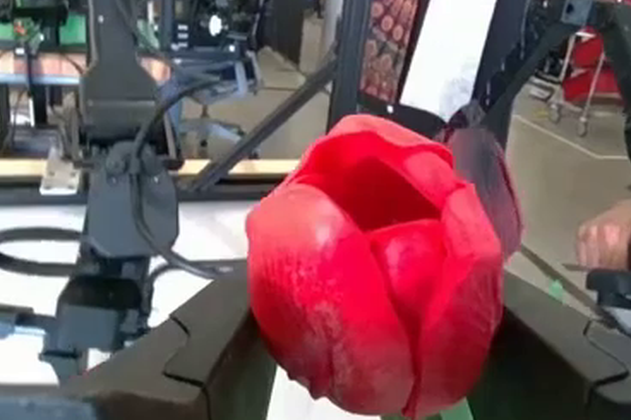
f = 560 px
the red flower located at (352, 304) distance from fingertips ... 1.4 inches
